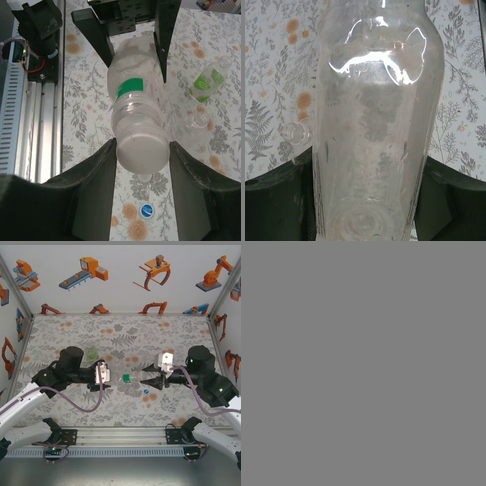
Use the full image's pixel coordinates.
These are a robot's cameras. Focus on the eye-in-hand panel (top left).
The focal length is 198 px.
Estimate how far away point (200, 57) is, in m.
0.667
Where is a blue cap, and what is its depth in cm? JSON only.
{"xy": [146, 211], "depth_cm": 41.9}
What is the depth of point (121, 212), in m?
0.415
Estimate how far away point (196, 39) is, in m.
0.702
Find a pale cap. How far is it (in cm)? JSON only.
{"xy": [142, 150], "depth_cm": 13.7}
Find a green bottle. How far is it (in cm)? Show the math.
Pixel: (210, 80)
Opposite edges: (192, 97), (230, 59)
Size in pixels = sqrt((230 - 192)^2 + (97 - 59)^2) = 54 px
True size ≈ 14.1 cm
Depth = focal length * true size / size in pixels = 198 * 14.1 / 54 = 51.7 cm
